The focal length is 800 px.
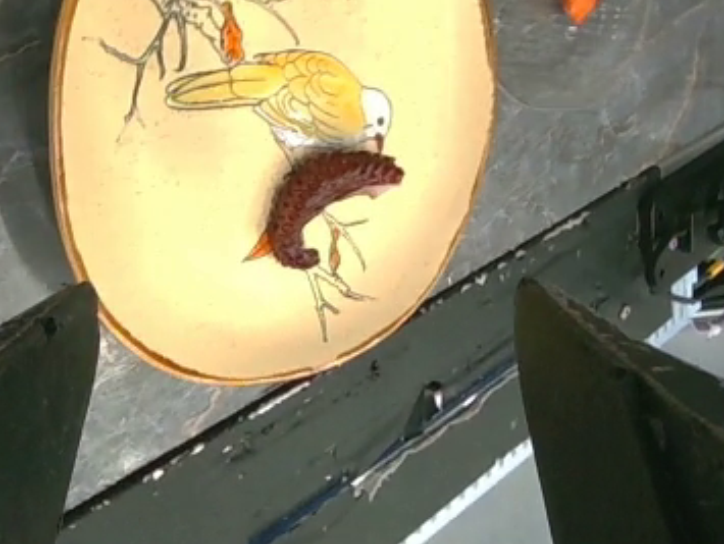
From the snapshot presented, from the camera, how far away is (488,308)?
1.393 feet

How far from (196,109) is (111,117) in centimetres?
3.3

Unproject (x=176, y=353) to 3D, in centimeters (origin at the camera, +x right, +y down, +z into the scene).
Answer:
(-6.3, 2.8, 27.3)

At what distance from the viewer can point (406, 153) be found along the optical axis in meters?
0.341

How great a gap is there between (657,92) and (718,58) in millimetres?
79

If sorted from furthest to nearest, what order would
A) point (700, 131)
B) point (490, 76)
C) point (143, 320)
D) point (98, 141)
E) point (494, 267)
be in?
point (700, 131)
point (494, 267)
point (490, 76)
point (143, 320)
point (98, 141)

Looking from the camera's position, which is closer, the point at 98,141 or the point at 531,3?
the point at 98,141

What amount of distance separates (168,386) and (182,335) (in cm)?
3.5

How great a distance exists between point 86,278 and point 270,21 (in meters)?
0.113

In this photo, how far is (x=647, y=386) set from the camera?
0.097m

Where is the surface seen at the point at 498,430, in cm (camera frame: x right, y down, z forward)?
(7.4, 8.6, 45.3)

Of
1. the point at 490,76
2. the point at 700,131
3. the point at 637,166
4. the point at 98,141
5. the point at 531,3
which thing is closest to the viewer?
the point at 98,141

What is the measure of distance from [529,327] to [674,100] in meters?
0.422

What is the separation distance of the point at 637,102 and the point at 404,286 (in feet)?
0.738

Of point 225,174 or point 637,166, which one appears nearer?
point 225,174

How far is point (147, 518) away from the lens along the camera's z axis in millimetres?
312

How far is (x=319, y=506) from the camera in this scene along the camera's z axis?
373 millimetres

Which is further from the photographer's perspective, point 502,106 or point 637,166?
point 637,166

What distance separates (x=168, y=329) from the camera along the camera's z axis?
0.274 meters

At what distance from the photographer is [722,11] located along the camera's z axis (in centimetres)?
52.3

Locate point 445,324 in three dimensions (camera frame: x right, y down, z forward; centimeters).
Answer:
(4.1, 2.5, 40.4)

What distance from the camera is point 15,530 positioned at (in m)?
0.108

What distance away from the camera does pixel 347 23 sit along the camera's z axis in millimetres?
304
